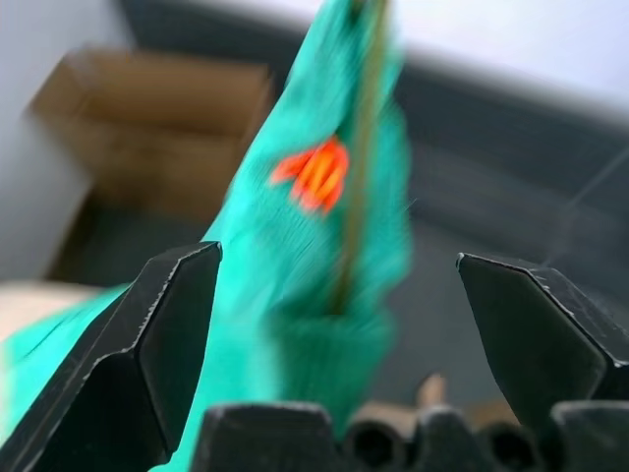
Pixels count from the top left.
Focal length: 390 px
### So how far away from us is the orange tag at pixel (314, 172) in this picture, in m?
0.127

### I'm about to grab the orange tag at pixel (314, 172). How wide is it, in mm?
24

